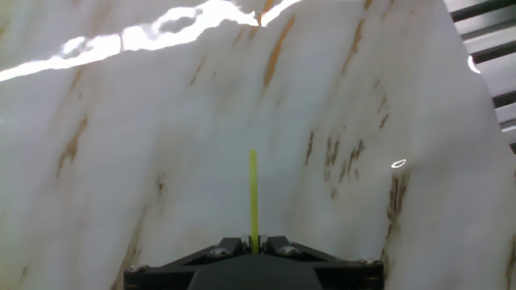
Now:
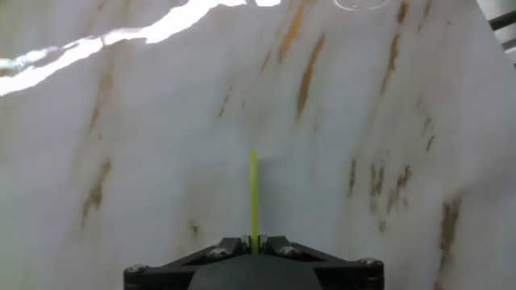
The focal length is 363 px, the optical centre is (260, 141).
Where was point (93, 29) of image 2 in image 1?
out of view
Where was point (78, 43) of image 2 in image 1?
out of view
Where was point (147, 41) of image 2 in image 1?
out of view
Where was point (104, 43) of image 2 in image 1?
out of view
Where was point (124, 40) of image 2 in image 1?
out of view
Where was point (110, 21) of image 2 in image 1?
out of view
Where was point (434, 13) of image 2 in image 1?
out of view
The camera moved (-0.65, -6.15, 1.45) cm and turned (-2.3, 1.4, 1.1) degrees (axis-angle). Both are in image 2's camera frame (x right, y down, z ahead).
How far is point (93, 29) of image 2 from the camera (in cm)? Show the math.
Match in image 1: out of view, so can't triangulate
Depth by eye ≈ 30.1 cm
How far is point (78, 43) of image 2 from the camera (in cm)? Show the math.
Match in image 1: out of view, so can't triangulate
Depth by eye ≈ 29.9 cm
